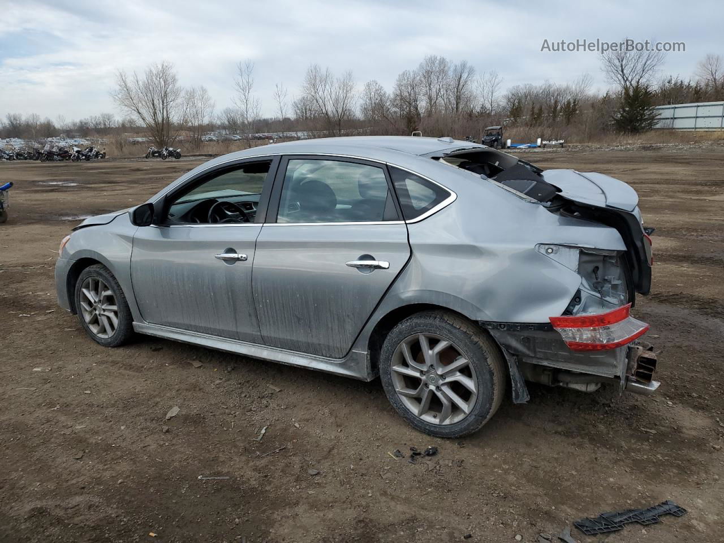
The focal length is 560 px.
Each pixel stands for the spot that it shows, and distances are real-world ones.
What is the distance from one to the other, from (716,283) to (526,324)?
15.6ft

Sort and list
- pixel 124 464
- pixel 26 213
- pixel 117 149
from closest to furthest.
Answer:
pixel 124 464, pixel 26 213, pixel 117 149

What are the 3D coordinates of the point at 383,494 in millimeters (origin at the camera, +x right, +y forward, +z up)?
(111, 2879, -1138)

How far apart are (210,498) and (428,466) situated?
1.16m

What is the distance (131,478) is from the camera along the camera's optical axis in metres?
3.06

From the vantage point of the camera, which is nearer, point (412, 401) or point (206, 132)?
point (412, 401)

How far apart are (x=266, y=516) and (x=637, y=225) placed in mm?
2457

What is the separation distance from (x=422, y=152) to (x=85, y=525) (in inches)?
108

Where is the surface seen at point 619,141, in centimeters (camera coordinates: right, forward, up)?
(2053, 4509, 1037)

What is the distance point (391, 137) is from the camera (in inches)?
162

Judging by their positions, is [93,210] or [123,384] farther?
[93,210]

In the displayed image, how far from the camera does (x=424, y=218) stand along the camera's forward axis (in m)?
3.21

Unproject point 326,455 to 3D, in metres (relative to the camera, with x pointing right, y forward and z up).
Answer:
(-0.21, 3.25, -1.06)

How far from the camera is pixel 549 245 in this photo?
295 centimetres

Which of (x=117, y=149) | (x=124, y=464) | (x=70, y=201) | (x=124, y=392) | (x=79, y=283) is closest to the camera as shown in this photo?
(x=124, y=464)

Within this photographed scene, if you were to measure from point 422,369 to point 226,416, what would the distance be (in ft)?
4.46

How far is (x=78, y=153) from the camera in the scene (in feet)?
171

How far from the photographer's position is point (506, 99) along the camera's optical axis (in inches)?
2886

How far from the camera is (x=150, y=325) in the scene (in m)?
4.47

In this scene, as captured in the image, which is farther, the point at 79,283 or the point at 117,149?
the point at 117,149

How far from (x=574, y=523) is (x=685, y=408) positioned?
4.97 feet

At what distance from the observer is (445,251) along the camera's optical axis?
310 cm

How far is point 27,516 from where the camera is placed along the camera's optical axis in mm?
2758
